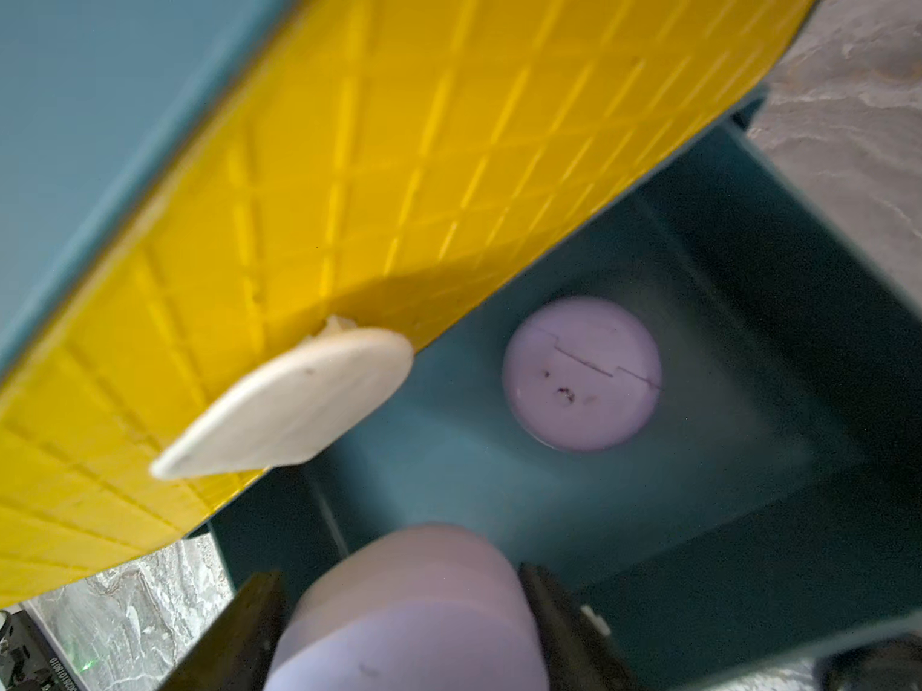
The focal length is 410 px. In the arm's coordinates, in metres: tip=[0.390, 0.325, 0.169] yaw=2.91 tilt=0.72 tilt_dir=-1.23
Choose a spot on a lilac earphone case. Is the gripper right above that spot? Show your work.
Lilac earphone case: at (403, 627)
Spot straight below the gripper: (404, 589)
Error right in the picture ≈ 0.013 m
Error up in the picture ≈ 0.007 m, ignoring height (the point only appears below the landing spot because of the viewpoint)
Picture right, in the arm's axes = (cos(yaw), sin(yaw)) = (cos(2.91), sin(2.91)) = (-0.973, 0.230)
Picture up, in the arm's axes = (-sin(yaw), cos(yaw)) = (-0.230, -0.973)
Move = error right × picture right + error up × picture up = 0.013 × (-0.973, 0.230) + 0.007 × (-0.230, -0.973) = (-0.014, -0.004) m
Goal = tip + move = (0.390, 0.325) + (-0.014, -0.004) = (0.376, 0.321) m
Length of the move = √((-0.014)² + (-0.004)²) = 0.015 m
Lined up (within 0.02 m)? 0.015 < 0.02, so yes
